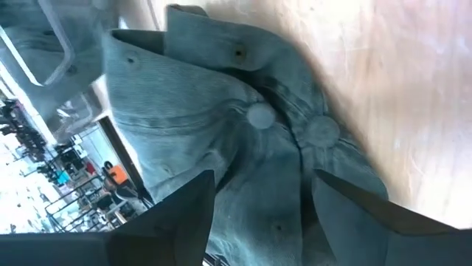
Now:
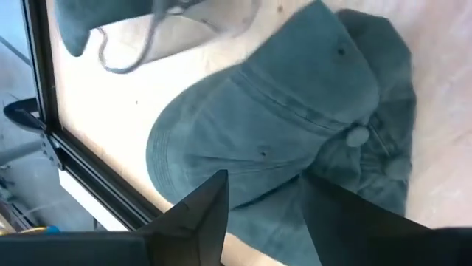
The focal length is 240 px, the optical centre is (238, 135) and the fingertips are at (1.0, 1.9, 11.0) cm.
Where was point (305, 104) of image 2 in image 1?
[141, 113]
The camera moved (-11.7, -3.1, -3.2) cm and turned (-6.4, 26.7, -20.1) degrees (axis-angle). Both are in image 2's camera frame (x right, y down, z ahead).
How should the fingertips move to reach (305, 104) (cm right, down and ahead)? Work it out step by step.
Match in image 1: (141, 113)
Lens distortion: small
Corrected for the turn = (141, 113) rotated by (6.4, -26.7, 20.1) degrees = (-10, 0)
Parallax in x = -10 - 305 = -315 px
Pixels from centre = -10 - 238 = -248 px
Depth = (focal length * move right - pixels from centre * move ahead) / parallax = (240 * (-11.7) - (-248) * (-3.2)) / (-315) = (-2808 - 793.6) / (-315) = -3601.6 / (-315) = 11.4 cm
Right of the camera = (x - centre x) * depth / focal length = (305 - 238) * 11.4 / 240 = 3.2 cm
Down from the camera = (y - centre y) * depth / focal length = (104 - 135) * 11.4 / 240 = -1.5 cm
Offset = (right, down, depth) - fingertips = (3.2, -1.5, 11.4) - (1.0, 1.9, 11.0) = (2.2, -3.4, 0.4) cm
Between the fingers? no
